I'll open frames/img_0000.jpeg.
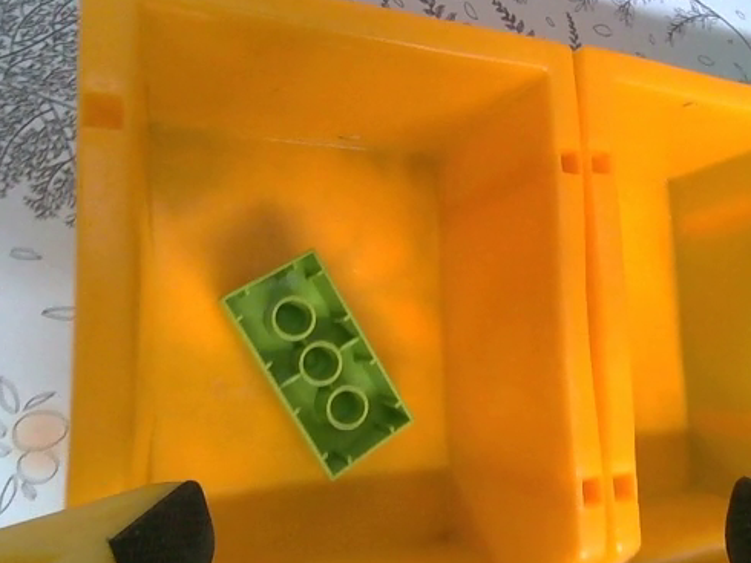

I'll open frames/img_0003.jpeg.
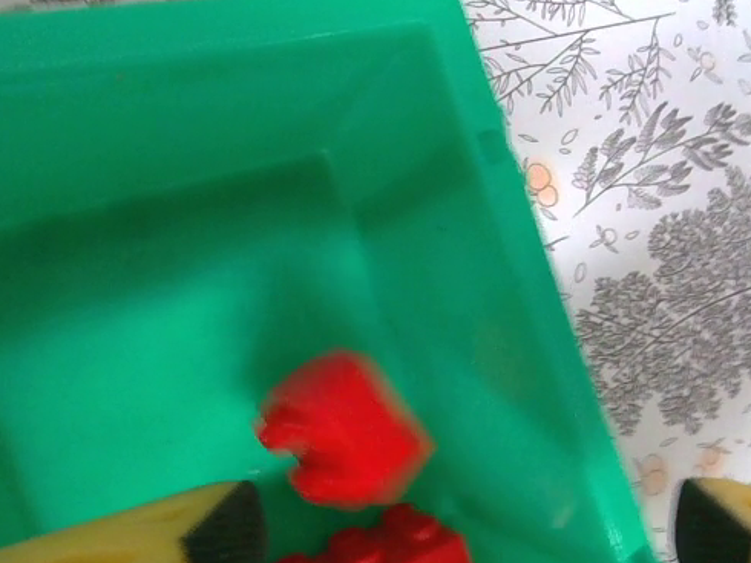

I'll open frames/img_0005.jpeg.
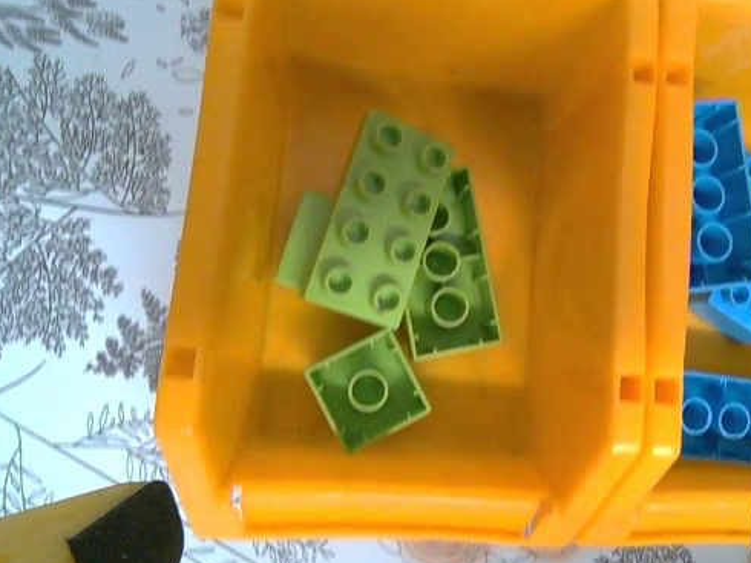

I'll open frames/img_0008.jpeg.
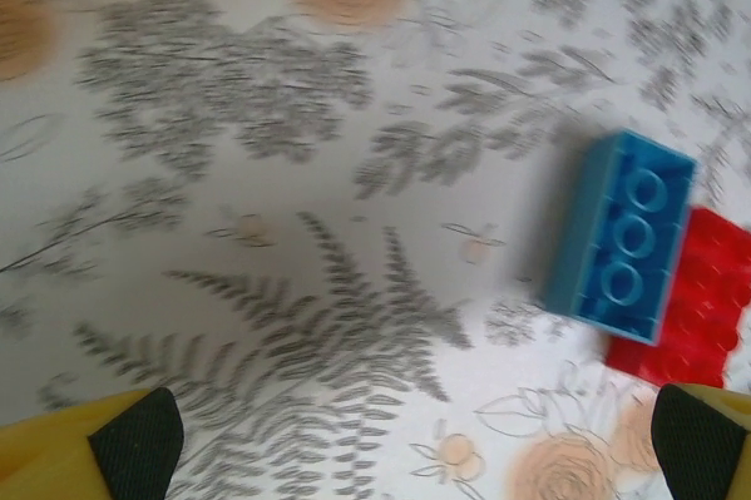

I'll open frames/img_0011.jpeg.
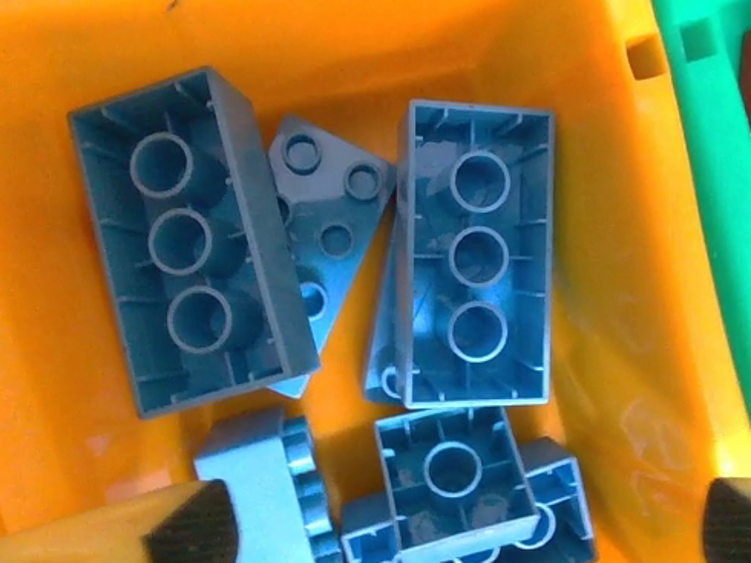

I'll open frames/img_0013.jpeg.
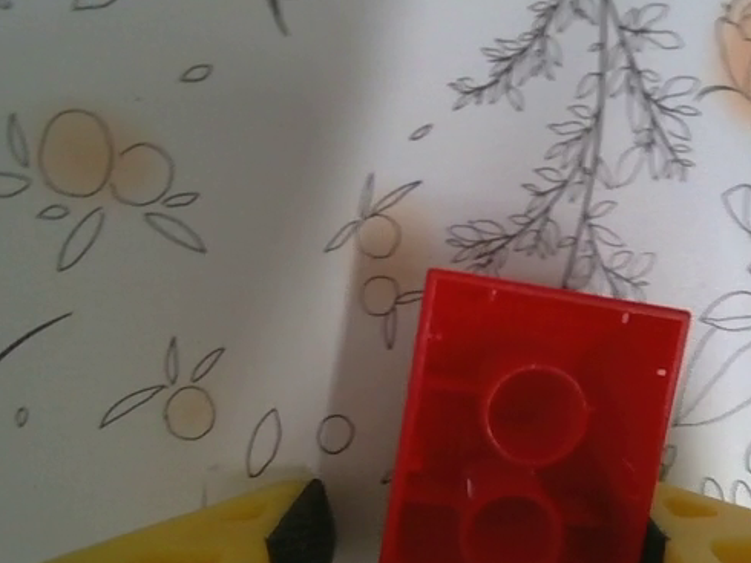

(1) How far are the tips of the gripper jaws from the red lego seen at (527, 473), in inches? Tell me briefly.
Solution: Around 0.9 inches, I'd say.
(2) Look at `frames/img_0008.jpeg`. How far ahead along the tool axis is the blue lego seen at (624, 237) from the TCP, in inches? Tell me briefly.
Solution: Roughly 3.0 inches.
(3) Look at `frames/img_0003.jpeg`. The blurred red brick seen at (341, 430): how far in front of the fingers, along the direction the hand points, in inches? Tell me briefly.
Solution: 1.5 inches along the approach axis.
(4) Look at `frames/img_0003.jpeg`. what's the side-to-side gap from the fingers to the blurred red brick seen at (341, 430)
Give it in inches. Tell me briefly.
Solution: 1.1 inches left to line up with the blurred red brick seen at (341, 430).
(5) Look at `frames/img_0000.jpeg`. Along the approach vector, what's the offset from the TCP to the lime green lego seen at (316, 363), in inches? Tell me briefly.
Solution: Around 3.6 inches to go.
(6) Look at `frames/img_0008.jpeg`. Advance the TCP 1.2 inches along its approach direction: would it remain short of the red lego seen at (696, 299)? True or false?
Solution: true
